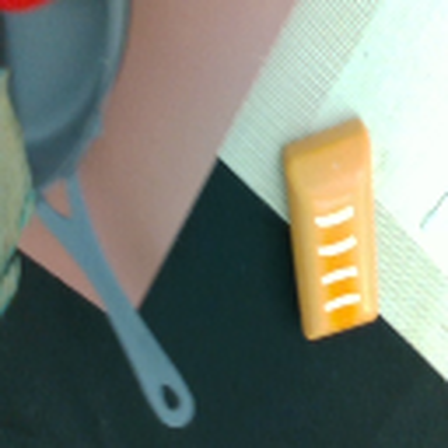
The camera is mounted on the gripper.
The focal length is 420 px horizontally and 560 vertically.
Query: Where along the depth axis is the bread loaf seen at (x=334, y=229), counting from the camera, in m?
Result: Depth: 0.25 m.
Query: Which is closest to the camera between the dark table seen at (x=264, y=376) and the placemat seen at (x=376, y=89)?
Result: The placemat is closer.
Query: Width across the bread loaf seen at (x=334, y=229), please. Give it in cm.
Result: My estimate is 5 cm.
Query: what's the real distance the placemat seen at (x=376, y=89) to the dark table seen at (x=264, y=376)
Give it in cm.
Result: The distance is about 17 cm.
